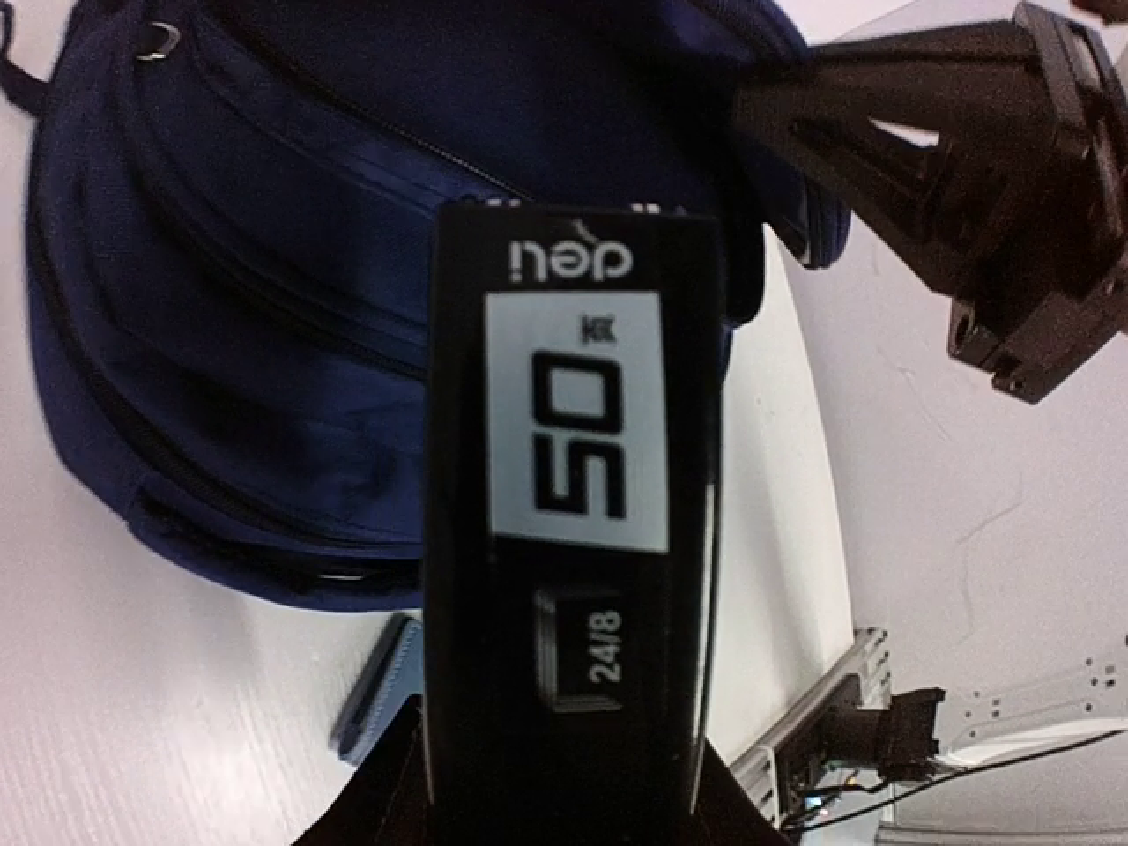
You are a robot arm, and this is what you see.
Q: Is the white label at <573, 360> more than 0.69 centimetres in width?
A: yes
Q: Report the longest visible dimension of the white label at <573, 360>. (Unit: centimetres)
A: I make the white label at <573, 360> about 2.5 centimetres.
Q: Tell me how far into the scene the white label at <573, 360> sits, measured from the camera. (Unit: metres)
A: Depth: 0.058 metres.
